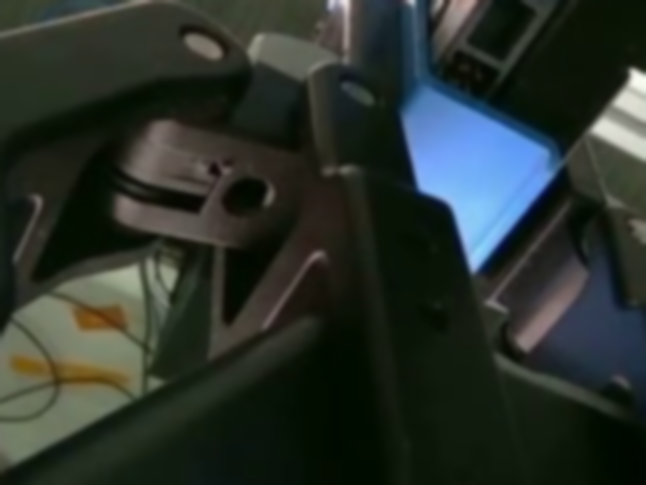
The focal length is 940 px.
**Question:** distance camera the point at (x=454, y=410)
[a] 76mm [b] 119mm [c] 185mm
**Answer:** a

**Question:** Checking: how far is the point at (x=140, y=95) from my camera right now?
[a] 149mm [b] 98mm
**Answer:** b

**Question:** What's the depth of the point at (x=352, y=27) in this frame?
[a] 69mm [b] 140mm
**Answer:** b

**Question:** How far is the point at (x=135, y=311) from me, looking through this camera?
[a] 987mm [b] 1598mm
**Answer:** b

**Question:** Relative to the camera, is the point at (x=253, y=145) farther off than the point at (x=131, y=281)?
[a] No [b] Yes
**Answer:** a

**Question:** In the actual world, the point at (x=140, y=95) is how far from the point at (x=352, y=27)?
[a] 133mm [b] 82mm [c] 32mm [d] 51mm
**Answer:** d

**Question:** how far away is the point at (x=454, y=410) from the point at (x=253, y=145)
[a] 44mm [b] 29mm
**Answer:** a

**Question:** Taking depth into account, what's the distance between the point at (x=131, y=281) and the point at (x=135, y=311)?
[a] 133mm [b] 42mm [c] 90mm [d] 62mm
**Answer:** d

